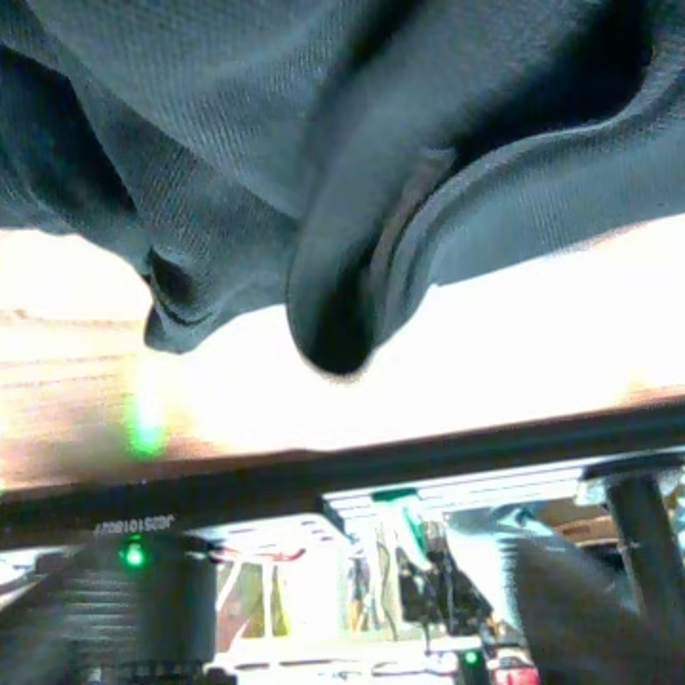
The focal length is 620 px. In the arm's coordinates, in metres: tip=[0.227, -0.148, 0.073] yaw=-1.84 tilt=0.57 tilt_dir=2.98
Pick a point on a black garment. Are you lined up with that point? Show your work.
Black garment: pixel (320, 155)
Going straight down, the gripper lands at: (287, 243)
Offset right in the image ~ 0.007 m
Offset up in the image ~ 0.025 m
Image right, in the arm's axes = (cos(yaw), sin(yaw)) = (cos(-1.84), sin(-1.84)) = (-0.266, -0.964)
Image up, in the arm's axes = (-sin(yaw), cos(yaw)) = (0.964, -0.266)
Move = offset right * image right + offset up * image up = 0.007 * (-0.266, -0.964) + 0.025 * (0.964, -0.266) = (0.022, -0.013) m
Goal = tip + move = (0.227, -0.148) + (0.022, -0.013) = (0.249, -0.161) m
Distance to move = sqrt(0.022**2 + (-0.013)**2) = 0.026 m
Lined up (within 0.02 m)? 0.026 >= 0.02, so no
